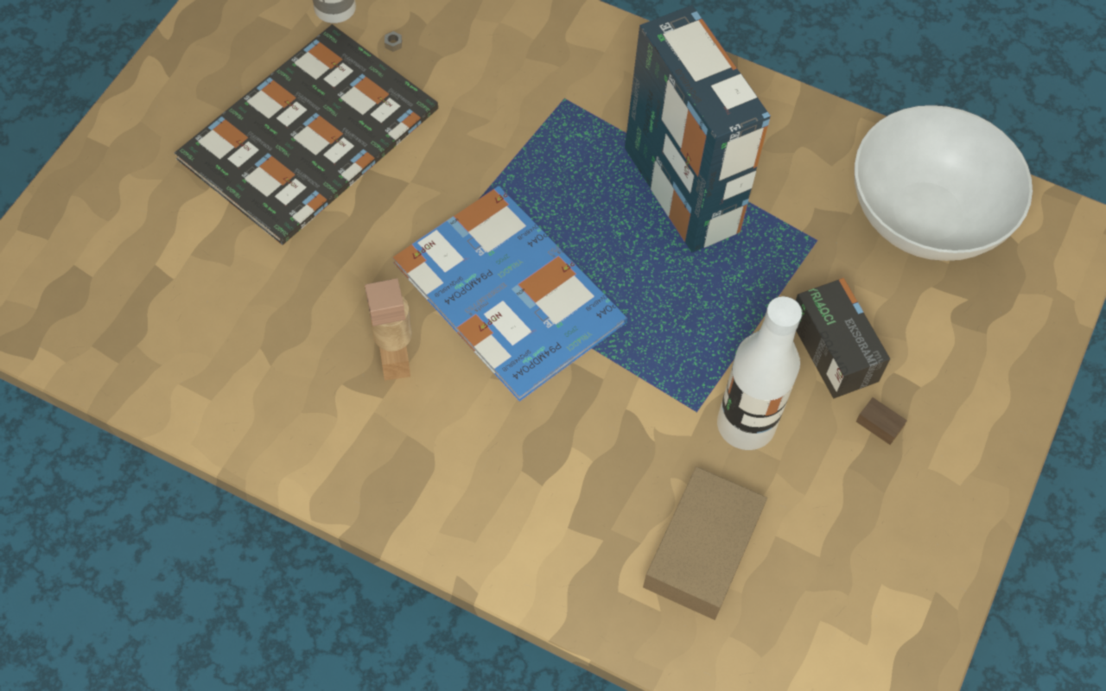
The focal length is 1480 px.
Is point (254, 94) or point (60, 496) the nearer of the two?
point (254, 94)

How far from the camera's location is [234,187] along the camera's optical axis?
160.5 cm

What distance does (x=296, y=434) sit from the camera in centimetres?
148.4

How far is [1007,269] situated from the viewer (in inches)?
62.97

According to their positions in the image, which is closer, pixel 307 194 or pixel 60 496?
pixel 307 194

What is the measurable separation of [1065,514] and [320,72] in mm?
1396

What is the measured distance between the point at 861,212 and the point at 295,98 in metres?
0.64

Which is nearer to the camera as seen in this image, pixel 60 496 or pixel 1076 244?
pixel 1076 244

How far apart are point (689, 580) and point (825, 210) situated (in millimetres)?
474

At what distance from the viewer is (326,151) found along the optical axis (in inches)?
64.20

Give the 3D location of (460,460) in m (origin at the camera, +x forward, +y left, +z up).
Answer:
(1.476, 0.092, -0.115)

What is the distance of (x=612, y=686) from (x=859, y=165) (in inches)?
37.79

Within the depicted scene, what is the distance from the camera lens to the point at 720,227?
1577mm

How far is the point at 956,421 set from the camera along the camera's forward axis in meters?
1.51

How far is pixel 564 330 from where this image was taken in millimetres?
1535

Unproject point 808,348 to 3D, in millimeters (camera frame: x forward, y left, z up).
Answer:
(1538, -265, -3)

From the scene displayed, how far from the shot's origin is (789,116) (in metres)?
1.69
